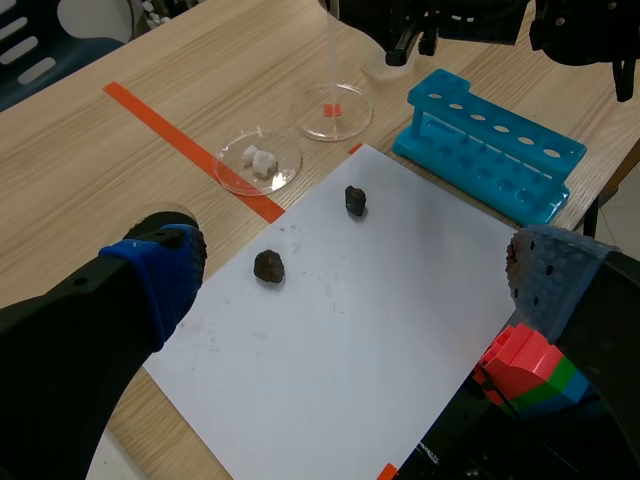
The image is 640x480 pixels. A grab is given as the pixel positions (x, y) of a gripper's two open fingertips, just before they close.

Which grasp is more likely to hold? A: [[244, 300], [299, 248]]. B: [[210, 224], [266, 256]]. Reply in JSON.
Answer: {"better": "A", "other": "finger_hits_object"}

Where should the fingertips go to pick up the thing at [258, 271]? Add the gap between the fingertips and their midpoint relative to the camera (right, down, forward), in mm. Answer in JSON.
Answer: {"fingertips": [[243, 280], [295, 262]], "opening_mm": 47, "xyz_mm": [-46, 21, 340]}

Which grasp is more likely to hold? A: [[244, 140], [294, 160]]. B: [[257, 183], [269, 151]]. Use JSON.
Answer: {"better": "B", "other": "misses"}

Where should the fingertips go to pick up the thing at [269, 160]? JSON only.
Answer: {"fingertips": [[232, 155], [287, 172]]}

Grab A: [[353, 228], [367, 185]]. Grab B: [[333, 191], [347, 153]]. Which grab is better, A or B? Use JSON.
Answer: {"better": "A", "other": "misses"}

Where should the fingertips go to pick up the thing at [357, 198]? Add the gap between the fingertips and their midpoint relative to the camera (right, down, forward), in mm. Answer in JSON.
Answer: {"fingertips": [[334, 205], [375, 204]], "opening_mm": 39, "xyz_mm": [30, -40, 374]}

